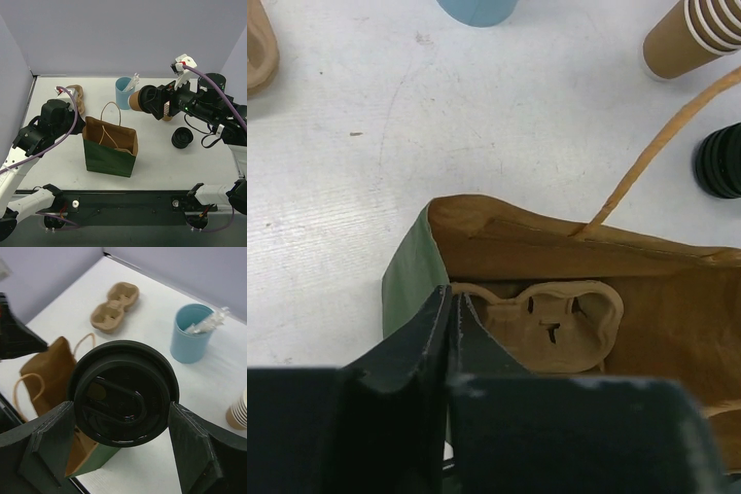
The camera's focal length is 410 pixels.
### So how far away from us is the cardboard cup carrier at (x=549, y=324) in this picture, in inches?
16.2

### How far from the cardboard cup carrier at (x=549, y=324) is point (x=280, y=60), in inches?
14.7

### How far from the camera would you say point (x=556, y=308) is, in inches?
16.0

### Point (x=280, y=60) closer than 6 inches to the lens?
No.

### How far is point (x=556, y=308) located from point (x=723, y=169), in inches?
10.7

